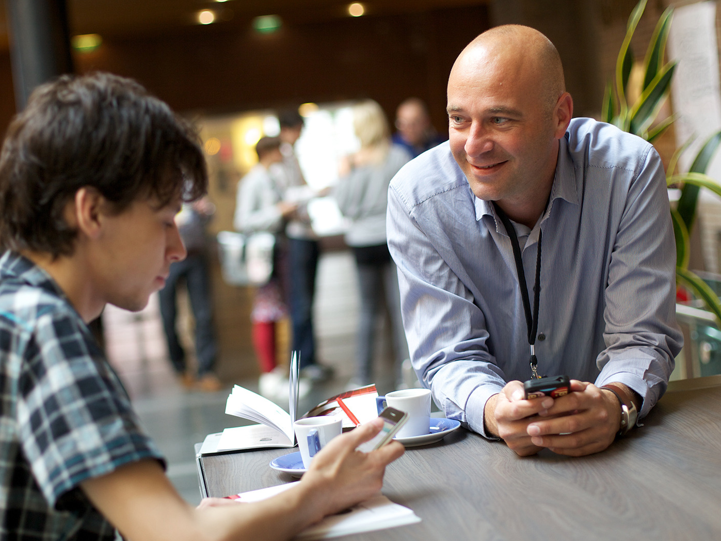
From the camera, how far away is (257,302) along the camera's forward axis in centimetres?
586

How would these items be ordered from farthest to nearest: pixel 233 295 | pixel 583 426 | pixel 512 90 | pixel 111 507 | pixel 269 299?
1. pixel 233 295
2. pixel 269 299
3. pixel 512 90
4. pixel 583 426
5. pixel 111 507

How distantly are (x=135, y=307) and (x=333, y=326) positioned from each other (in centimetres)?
699

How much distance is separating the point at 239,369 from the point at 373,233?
6.30 ft

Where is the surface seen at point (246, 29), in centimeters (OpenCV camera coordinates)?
(-174, -368, 1311)

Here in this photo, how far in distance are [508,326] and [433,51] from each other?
11948 millimetres

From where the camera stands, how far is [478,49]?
1826 millimetres

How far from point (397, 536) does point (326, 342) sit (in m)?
6.17

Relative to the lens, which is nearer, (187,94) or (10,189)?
(10,189)

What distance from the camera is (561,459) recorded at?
143 centimetres

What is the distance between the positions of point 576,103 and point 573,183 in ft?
26.7

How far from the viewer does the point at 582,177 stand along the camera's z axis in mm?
1900

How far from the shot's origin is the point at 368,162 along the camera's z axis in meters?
5.48

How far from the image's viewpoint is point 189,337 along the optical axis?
867 cm

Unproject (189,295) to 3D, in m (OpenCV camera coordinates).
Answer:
(-1.24, 0.18, 6.16)

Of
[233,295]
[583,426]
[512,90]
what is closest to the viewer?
[583,426]

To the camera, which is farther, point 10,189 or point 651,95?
point 651,95

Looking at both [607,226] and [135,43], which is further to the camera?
[135,43]

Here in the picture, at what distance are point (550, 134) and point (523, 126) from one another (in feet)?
0.30

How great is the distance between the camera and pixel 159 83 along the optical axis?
12.9 m

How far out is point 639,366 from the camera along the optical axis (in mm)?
1676

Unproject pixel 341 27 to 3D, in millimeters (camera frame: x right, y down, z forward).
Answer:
(-299, -3723, 13248)

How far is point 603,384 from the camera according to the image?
1.65m
